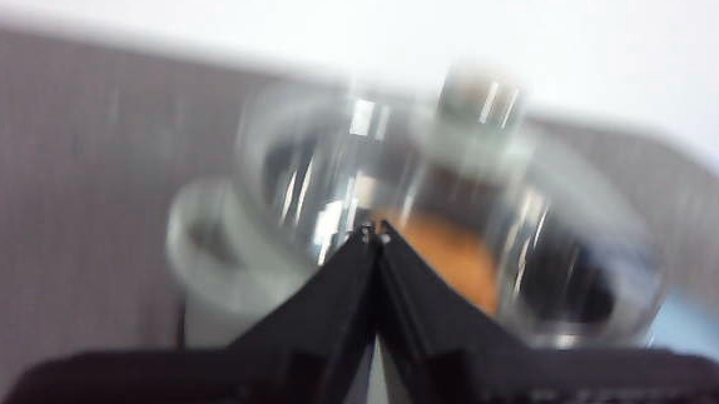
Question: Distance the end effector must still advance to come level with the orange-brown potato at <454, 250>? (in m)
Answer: That'd be 0.199 m.

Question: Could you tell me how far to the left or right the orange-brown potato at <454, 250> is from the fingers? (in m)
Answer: Estimate: 0.051 m to the right.

